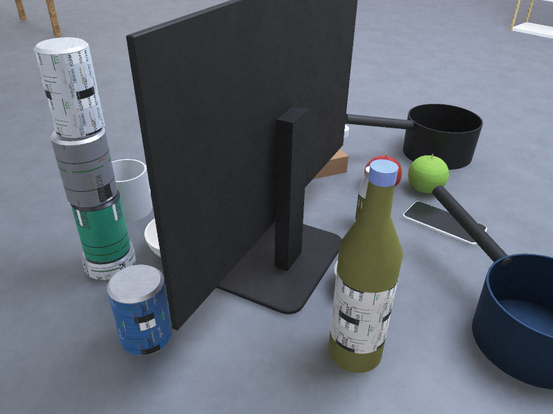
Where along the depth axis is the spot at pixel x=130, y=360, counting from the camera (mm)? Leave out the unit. 669
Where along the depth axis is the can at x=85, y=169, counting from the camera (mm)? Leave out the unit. 683
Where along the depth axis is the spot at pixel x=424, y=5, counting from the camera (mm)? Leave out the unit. 2609
